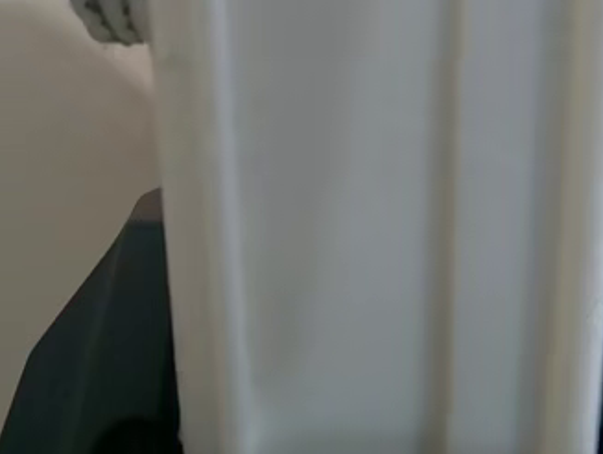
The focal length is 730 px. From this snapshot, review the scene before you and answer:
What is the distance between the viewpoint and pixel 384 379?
0.060m

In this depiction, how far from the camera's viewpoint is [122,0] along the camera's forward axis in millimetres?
62

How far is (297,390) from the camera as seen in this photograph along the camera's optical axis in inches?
2.34

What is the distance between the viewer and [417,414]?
60 mm

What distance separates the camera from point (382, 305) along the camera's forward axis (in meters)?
0.059

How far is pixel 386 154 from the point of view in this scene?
0.056 metres

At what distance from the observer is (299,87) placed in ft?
0.183

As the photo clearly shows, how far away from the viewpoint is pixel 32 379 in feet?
0.212

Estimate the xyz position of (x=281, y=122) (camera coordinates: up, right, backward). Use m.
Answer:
(0.008, -0.002, -0.056)

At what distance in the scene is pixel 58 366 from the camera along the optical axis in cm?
6.5

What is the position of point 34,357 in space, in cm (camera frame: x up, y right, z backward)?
(-1.2, -2.4, -6.6)

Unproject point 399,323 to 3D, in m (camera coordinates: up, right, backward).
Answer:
(-0.008, 0.008, -0.059)
